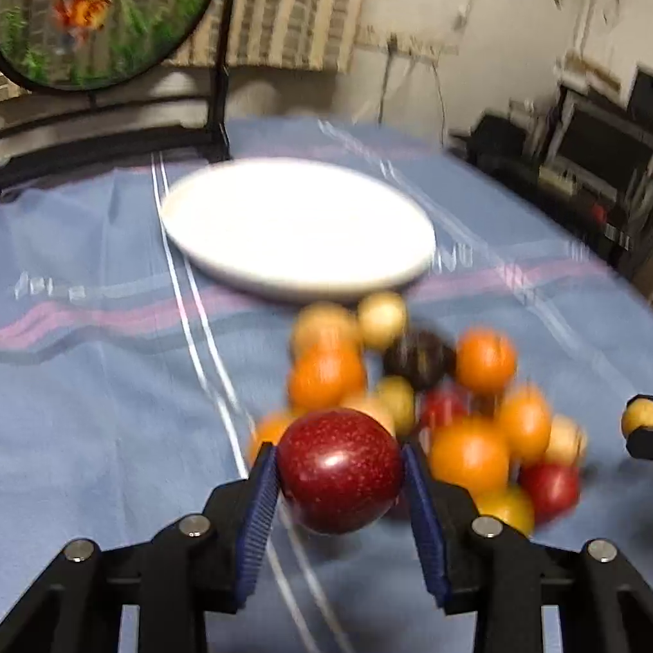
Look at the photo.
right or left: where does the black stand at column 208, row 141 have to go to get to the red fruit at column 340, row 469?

right

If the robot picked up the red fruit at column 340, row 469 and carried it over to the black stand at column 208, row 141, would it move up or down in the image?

up

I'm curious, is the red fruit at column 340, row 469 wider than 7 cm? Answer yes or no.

no

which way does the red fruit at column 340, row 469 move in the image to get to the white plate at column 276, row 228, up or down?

up

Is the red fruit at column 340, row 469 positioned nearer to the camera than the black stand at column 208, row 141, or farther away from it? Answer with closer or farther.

closer

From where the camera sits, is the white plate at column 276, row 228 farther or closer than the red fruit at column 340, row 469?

farther

